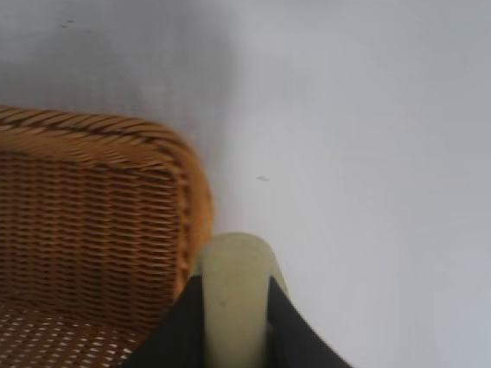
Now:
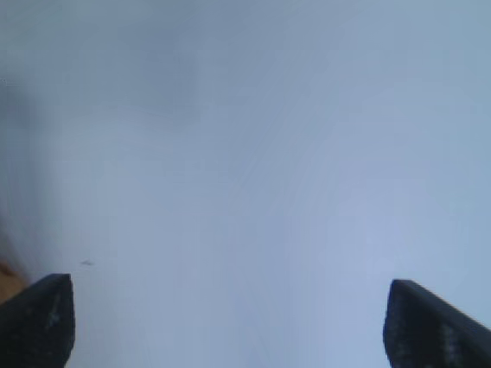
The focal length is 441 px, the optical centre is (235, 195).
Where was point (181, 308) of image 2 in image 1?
[327, 247]
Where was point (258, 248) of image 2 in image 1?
[423, 193]
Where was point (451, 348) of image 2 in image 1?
on the gripper
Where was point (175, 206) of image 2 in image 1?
[337, 138]
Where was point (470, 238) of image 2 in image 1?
out of view
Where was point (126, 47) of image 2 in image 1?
out of view
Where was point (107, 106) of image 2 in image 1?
[283, 30]
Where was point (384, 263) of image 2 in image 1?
out of view
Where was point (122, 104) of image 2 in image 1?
[298, 29]
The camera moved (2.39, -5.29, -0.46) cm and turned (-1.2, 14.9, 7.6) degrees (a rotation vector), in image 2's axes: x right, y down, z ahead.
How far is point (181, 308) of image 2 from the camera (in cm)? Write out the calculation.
In image 1: (327, 247)
Lens distortion: small
Corrected for the turn = (327, 247) rotated by (1.2, -14.9, -7.6) degrees = (217, 232)
Parallax in y = 232 − 308 = -76 px
Pixels from centre = 232 − 195 = 37 px
Depth = (focal length × move down − pixels from centre × move ahead) / parallax = (441 × (-5.29) − 37 × (-0.46)) / (-76) = (-2332.89 − (-17.02)) / (-76) = -2315.87 / (-76) = 30.5 cm
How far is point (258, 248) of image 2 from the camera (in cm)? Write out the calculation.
In image 1: (423, 193)
Lens distortion: small
Corrected for the turn = (423, 193) rotated by (1.2, -14.9, -7.6) degrees = (297, 168)
Parallax in y = 168 − 248 = -80 px
Pixels from centre = 168 − 195 = -27 px
Depth = (focal length × move down − pixels from centre × move ahead) / parallax = (441 × (-5.29) − (-27) × (-0.46)) / (-80) = (-2332.89 − 12.42) / (-80) = -2345.31 / (-80) = 29.3 cm
